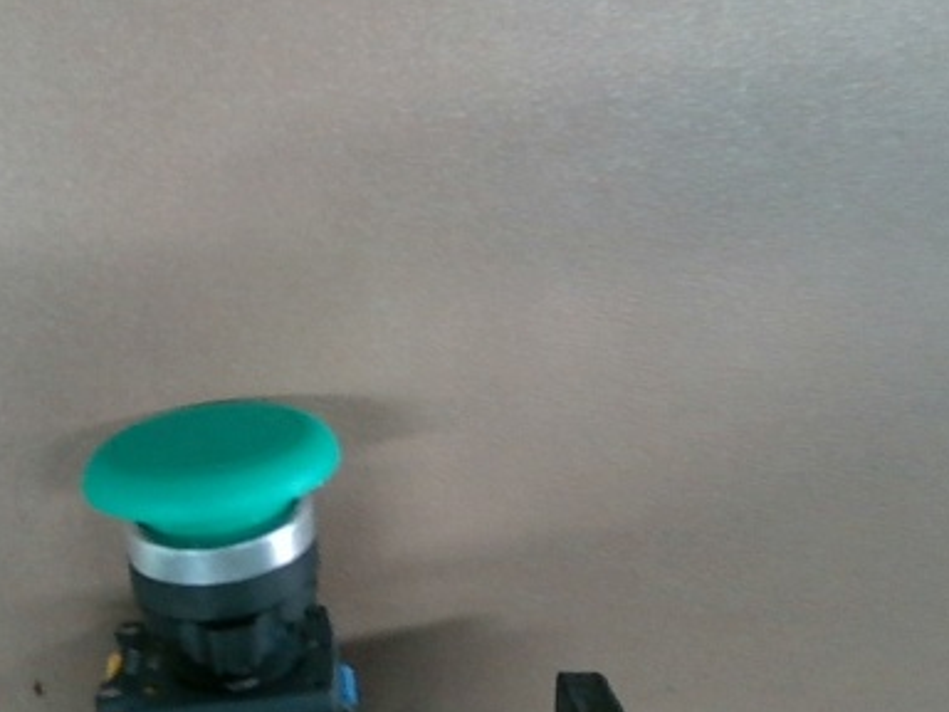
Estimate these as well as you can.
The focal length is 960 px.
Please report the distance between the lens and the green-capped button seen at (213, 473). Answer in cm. ~13.9 centimeters
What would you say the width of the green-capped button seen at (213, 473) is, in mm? ~37 millimeters
